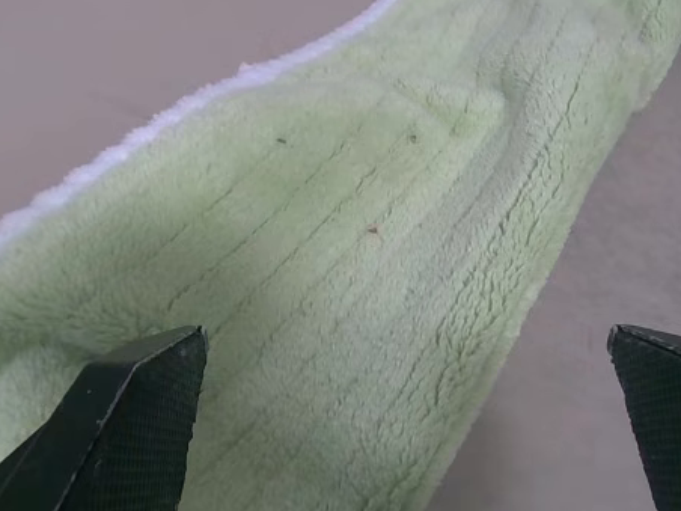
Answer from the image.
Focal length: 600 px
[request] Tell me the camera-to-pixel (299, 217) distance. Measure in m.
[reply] 0.154
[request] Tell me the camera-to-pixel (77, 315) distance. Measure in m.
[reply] 0.122
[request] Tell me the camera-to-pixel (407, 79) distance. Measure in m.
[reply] 0.202
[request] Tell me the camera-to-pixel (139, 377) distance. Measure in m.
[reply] 0.075
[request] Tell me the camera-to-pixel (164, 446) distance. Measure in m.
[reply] 0.082
